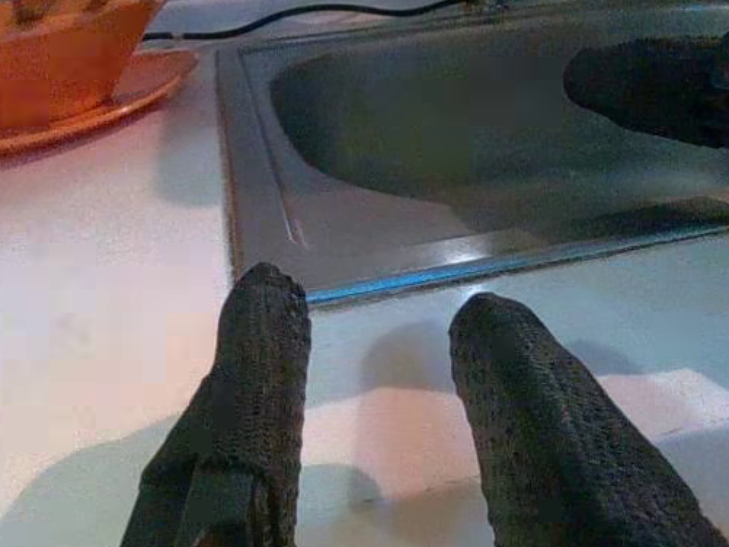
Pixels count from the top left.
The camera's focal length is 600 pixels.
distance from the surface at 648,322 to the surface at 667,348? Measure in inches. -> 0.5 inches
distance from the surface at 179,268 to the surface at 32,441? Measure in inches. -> 3.1 inches
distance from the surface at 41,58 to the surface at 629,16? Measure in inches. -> 19.8 inches
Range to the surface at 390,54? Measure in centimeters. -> 52.5 centimeters
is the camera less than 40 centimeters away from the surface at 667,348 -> Yes
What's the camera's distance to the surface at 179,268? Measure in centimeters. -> 20.0 centimeters
